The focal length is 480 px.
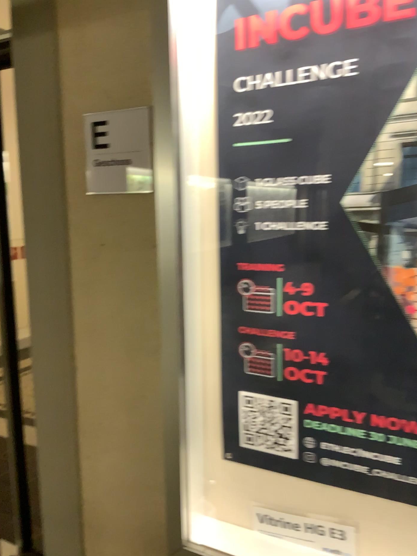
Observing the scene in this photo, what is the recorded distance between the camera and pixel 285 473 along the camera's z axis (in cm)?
113

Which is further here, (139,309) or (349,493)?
(139,309)

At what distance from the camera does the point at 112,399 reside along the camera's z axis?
139 centimetres

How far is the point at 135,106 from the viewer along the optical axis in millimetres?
1222

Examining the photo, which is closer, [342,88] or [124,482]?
[342,88]

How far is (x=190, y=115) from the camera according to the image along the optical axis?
108cm

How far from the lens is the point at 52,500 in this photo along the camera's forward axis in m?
1.54

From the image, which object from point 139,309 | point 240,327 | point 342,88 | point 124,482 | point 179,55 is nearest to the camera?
point 342,88

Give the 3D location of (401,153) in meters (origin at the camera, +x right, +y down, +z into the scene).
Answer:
(0.37, -0.24, 0.91)

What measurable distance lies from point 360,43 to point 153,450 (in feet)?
3.67

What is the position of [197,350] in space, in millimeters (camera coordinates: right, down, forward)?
(-26, 178, 1189)

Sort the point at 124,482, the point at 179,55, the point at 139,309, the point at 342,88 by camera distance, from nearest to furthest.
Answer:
the point at 342,88 < the point at 179,55 < the point at 139,309 < the point at 124,482

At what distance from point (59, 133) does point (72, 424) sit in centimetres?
87

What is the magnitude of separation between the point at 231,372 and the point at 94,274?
1.60 ft

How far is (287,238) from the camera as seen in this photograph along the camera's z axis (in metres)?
1.05

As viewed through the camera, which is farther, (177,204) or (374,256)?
(177,204)

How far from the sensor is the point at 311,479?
1102 mm

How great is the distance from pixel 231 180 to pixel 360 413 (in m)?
0.58

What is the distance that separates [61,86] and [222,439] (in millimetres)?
1034

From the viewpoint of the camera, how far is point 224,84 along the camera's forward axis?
3.49ft

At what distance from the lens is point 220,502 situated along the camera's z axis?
4.02 feet

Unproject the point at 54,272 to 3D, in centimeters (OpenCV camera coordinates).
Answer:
(-45, -2, 142)

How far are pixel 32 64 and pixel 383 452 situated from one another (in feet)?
4.40
